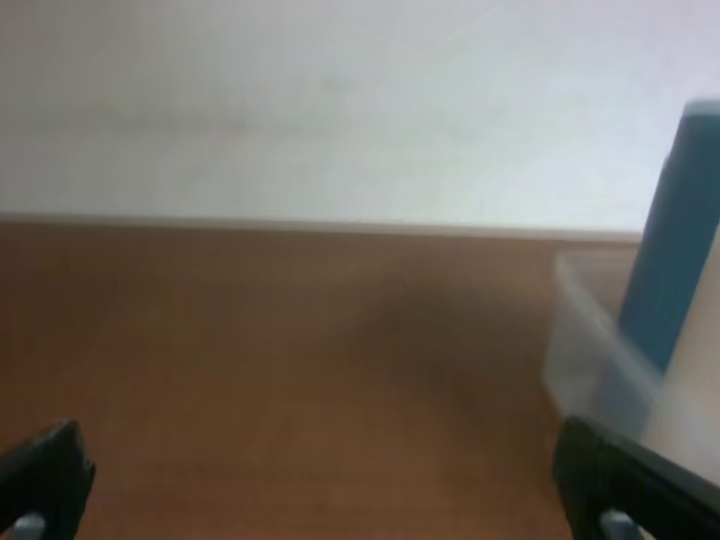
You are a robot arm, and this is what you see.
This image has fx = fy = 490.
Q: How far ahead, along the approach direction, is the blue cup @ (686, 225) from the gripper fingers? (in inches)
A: 6.5
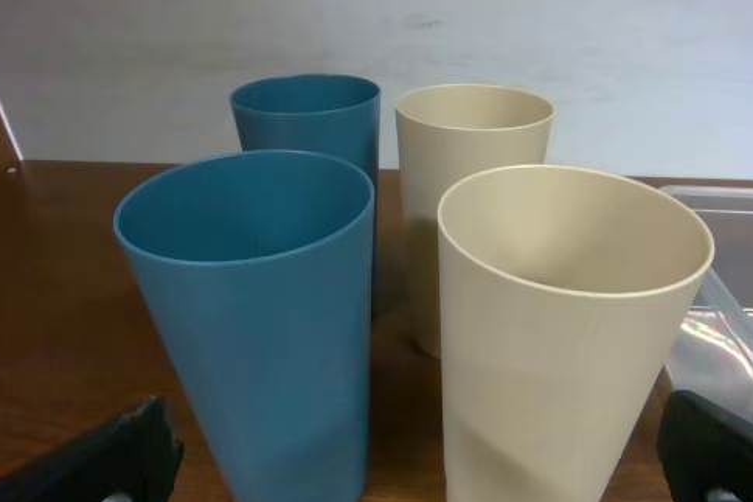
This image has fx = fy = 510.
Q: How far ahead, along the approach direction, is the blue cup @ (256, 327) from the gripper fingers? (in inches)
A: 2.4
